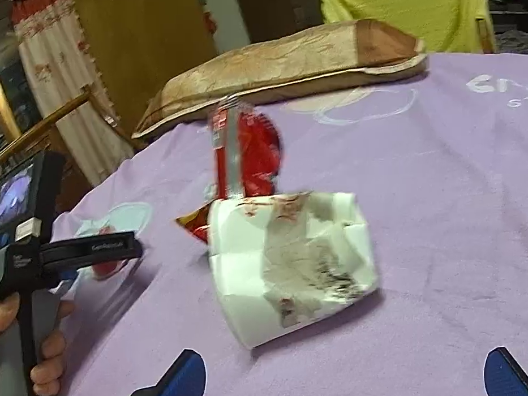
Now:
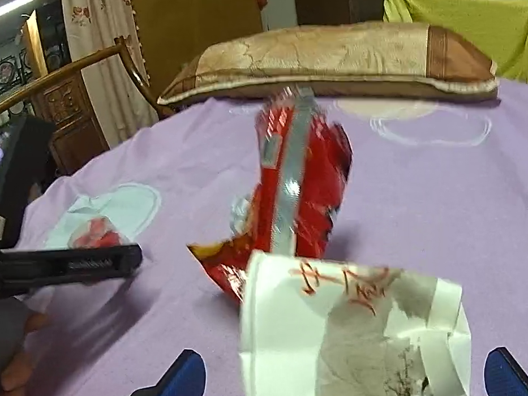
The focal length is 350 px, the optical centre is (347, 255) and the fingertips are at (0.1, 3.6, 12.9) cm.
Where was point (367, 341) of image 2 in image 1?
[295, 242]
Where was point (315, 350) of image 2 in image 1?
[259, 250]
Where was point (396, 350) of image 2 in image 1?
[315, 244]
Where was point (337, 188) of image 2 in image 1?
[273, 160]
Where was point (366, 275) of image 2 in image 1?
[286, 198]
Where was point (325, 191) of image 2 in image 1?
[265, 163]
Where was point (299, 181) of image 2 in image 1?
[238, 153]
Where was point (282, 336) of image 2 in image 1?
[236, 243]
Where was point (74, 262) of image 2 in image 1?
[96, 245]
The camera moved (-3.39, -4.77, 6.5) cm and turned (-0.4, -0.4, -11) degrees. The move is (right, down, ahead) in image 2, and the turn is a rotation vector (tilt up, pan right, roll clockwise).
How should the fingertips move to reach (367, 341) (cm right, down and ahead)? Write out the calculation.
Match in image 1: (295, 242)
Lens distortion: small
With the camera's turn undone = (295, 242) rotated by (0.4, 0.4, 11) degrees = (301, 230)
Parallax in y = 230 - 341 = -111 px
Pixels from centre = 230 - 255 = -25 px
Depth = (focal length * move down - pixels from centre * move ahead) / parallax = (350 * (-4.77) - (-25) * 6.5) / (-111) = (-1669.5 - (-162.5)) / (-111) = -1507 / (-111) = 13.6 cm
Right of the camera = (x - centre x) * depth / focal length = (367 - 347) * 13.6 / 350 = 0.8 cm
Down from the camera = (y - centre y) * depth / focal length = (341 - 255) * 13.6 / 350 = 3.3 cm
Offset = (right, down, depth) - fingertips = (0.8, 3.3, 13.6) - (0.1, 3.6, 12.9) = (0.7, -0.3, 0.7) cm
Would closing now pinch that exact spot? maybe
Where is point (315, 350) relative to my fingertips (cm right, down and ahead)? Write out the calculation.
Match in image 1: (259, 250)
Lens distortion: small
With the camera's turn undone = (259, 250) rotated by (0.4, 0.4, 11) degrees = (264, 231)
Parallax in y = 231 - 350 = -119 px
Pixels from centre = 231 - 255 = -24 px
Depth = (focal length * move down - pixels from centre * move ahead) / parallax = (350 * (-4.77) - (-24) * 6.5) / (-119) = (-1669.5 - (-156)) / (-119) = -1513.5 / (-119) = 12.7 cm
Right of the camera ≈ -1.2 cm
Down from the camera ≈ 3.6 cm
Offset = (right, down, depth) - fingertips = (-1.2, 3.6, 12.7) - (0.1, 3.6, 12.9) = (-1.3, 0.0, -0.2) cm
Would closing now pinch that exact spot? yes
